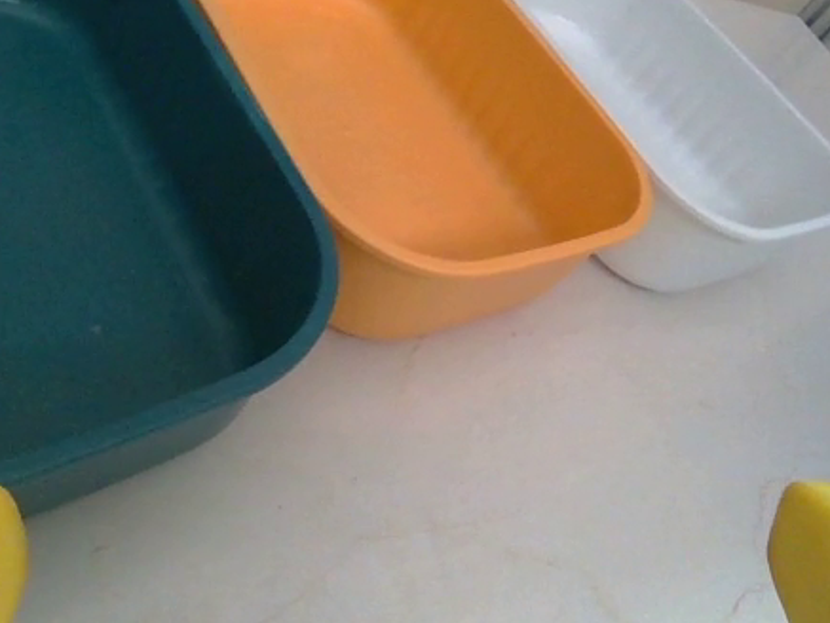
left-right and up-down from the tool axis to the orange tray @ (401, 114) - Right: 6mm / down: 33mm.
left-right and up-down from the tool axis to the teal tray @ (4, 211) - Left: 134mm / down: 29mm.
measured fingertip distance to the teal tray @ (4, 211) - 216mm.
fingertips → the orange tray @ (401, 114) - 305mm.
